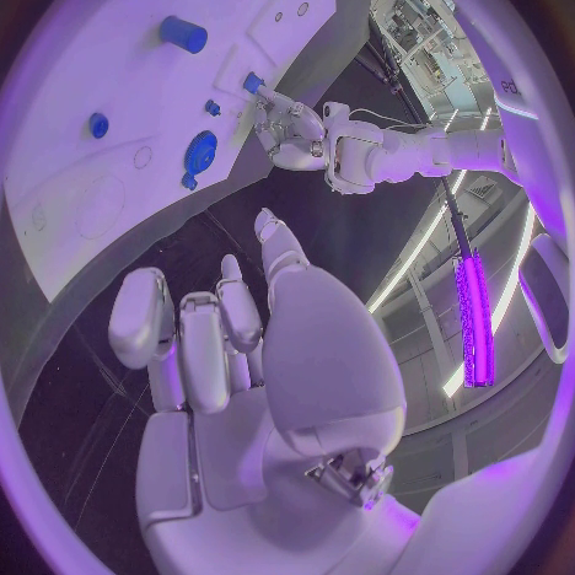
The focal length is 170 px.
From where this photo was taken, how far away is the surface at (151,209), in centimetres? 18.7
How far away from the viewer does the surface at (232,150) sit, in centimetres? 29.5
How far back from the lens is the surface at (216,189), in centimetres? 36.1
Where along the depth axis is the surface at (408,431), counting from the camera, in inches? 51.5
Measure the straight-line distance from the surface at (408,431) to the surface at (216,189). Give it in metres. 2.325
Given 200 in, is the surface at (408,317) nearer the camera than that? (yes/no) yes
